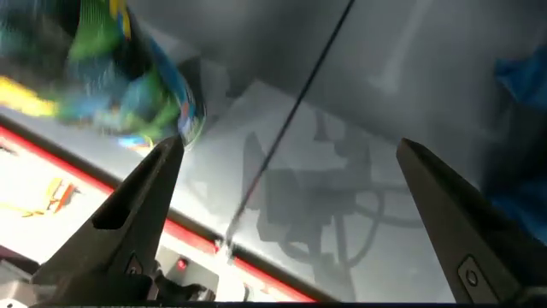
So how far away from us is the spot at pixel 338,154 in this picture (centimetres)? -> 22.2 centimetres
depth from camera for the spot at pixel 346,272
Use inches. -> 8.0 inches
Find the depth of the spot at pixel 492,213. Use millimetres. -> 80 millimetres
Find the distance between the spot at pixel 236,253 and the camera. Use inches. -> 8.3 inches
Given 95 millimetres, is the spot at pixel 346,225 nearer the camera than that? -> No
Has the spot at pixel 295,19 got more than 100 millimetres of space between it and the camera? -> Yes
